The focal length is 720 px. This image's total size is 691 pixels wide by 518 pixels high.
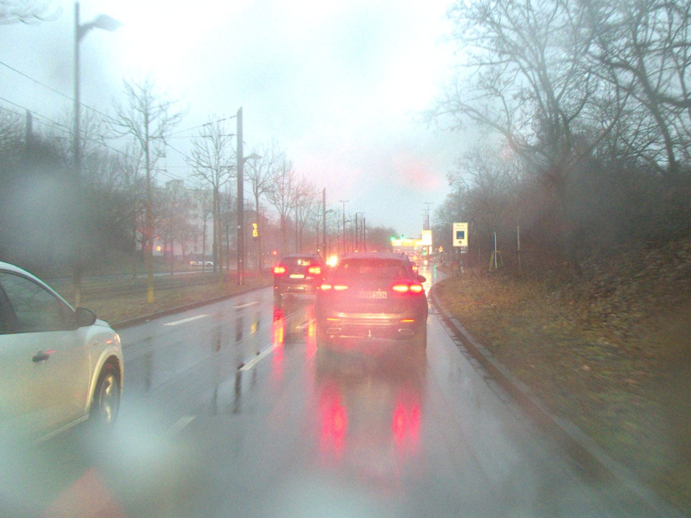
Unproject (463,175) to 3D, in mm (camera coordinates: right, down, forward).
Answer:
(8893, -5999, 53619)

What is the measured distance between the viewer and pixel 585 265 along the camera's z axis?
2395cm

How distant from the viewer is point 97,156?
4234 cm

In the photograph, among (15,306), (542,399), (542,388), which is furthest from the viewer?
(542,388)

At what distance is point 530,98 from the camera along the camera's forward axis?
23.5 meters

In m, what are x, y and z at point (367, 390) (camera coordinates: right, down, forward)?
(0.33, 1.90, 10.84)

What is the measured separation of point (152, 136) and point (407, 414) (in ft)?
44.7

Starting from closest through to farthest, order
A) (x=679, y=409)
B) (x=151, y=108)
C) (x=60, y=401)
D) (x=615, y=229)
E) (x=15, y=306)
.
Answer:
1. (x=15, y=306)
2. (x=60, y=401)
3. (x=679, y=409)
4. (x=151, y=108)
5. (x=615, y=229)

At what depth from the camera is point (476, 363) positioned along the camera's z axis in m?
10.6

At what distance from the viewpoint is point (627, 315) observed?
13268mm

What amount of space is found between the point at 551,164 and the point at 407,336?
40.2ft

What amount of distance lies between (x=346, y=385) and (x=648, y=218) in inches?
549

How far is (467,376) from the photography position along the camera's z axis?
35.4ft

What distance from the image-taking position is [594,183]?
2697 centimetres

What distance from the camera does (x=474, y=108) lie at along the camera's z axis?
22.1 metres

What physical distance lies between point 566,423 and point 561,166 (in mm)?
16199

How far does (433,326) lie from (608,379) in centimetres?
327

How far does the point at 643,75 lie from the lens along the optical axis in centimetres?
1039

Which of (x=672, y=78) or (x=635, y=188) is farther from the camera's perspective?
(x=635, y=188)

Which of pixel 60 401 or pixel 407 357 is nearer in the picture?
pixel 60 401

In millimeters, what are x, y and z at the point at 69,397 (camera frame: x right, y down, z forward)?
(-1982, 950, 5224)

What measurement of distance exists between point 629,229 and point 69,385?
20714 mm
